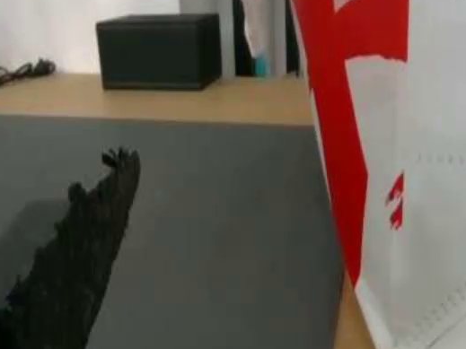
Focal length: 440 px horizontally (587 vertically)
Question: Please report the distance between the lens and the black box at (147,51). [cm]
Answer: 79.3 centimetres

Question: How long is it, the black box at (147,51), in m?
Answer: 0.222 metres

